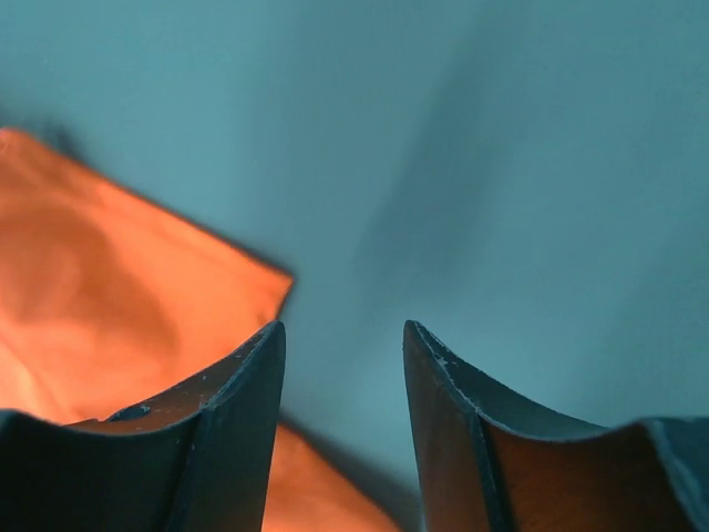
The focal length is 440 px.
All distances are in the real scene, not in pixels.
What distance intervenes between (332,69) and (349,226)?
0.220ft

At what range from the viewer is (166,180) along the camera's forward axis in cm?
20.6

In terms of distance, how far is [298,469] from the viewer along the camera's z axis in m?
0.219

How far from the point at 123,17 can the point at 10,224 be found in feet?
0.336

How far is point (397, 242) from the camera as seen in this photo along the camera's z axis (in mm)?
198

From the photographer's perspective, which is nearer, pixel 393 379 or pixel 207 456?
pixel 207 456

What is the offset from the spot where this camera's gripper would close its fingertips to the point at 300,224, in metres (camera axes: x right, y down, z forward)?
(-0.021, -0.041, 0.053)

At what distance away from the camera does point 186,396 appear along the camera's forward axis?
8.3 cm

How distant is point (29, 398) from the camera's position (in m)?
0.205

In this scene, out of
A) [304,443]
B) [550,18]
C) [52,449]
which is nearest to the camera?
[52,449]

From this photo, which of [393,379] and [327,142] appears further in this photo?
[393,379]

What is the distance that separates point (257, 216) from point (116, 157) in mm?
75

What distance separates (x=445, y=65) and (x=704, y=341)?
16.4 cm

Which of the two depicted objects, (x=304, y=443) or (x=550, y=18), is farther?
(x=304, y=443)

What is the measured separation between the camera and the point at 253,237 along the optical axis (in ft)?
0.682

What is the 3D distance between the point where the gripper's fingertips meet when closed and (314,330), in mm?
70

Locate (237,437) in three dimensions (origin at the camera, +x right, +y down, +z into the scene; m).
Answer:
(-0.023, 0.034, 0.087)

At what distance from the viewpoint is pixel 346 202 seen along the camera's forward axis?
0.196m

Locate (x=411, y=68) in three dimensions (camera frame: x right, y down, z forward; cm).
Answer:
(2.3, -8.3, 17.7)

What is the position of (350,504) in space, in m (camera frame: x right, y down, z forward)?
(-0.002, 0.117, 0.215)

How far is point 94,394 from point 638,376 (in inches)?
9.92

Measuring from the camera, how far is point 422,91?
0.586ft

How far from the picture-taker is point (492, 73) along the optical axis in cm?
17.3

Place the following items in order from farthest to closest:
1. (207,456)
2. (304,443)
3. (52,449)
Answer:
1. (304,443)
2. (207,456)
3. (52,449)

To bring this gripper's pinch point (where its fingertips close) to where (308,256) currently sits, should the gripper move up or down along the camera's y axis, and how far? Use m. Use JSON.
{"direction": "up", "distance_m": 0.026}

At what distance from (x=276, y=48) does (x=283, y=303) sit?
0.115 meters

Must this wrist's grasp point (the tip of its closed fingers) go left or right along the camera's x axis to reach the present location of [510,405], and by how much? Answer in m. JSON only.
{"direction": "right", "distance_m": 0.032}
